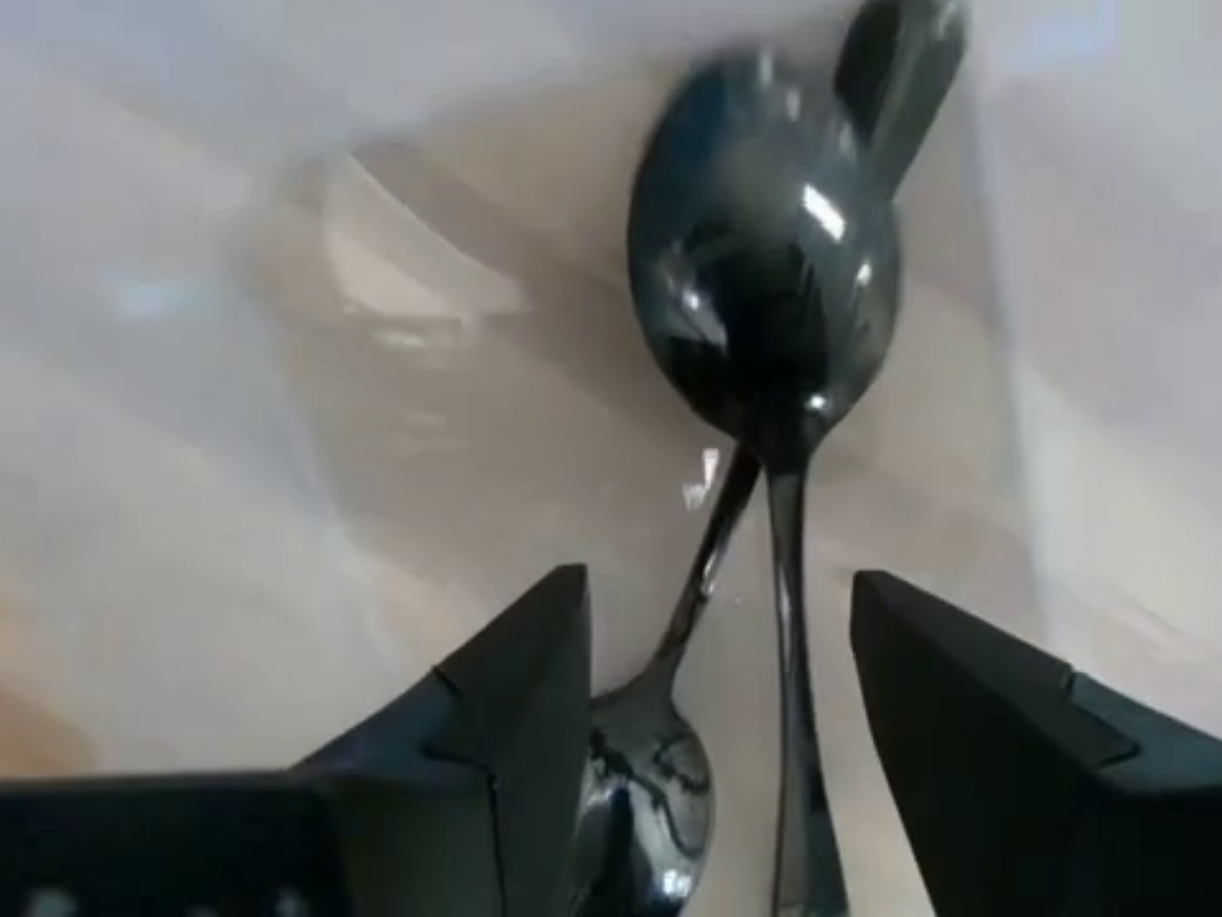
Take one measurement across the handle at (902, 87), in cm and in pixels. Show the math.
Actual size ≈ 1.8 cm
Edge pixels: (841, 58), (940, 105)
Apparent size = sqrt((940 - 841)^2 + (105 - 58)^2) = 110 px
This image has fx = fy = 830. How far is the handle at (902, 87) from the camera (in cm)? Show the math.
Distance from the camera = focal length * actual size / apparent size = 830 * 1.8 / 110 = 13.6 cm
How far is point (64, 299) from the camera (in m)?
0.128
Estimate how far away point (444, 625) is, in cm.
15.1
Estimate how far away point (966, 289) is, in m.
0.141
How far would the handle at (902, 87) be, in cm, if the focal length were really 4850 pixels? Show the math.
Distance from the camera = focal length * actual size / apparent size = 4850 * 1.8 / 110 = 79.4 cm
